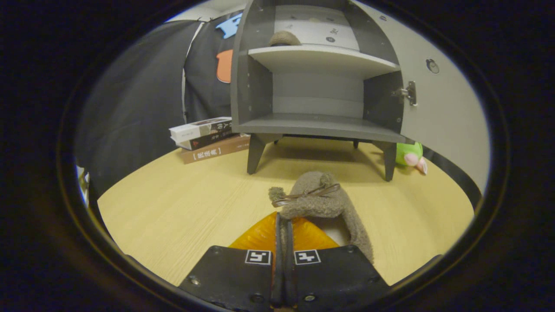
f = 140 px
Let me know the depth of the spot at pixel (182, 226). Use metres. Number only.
0.168

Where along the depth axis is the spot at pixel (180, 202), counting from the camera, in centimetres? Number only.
22.6

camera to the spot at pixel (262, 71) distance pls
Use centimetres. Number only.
32.7

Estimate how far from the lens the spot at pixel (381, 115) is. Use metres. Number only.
0.300

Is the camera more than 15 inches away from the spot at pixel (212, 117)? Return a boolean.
True

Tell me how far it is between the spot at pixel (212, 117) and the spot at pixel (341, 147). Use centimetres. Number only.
72.2

